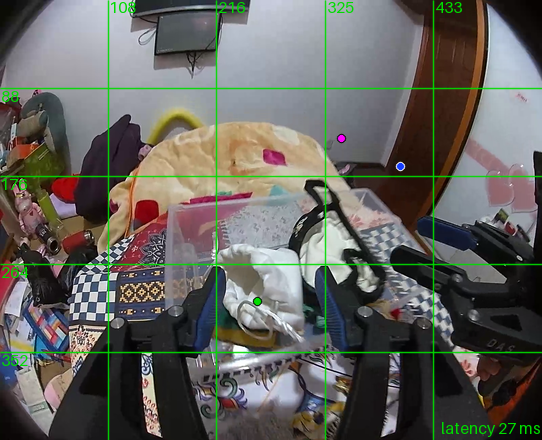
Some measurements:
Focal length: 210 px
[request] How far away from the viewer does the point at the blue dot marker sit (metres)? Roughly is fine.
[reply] 1.9
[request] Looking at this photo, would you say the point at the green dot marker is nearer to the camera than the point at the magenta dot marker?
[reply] yes
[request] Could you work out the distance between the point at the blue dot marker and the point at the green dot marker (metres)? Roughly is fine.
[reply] 2.4
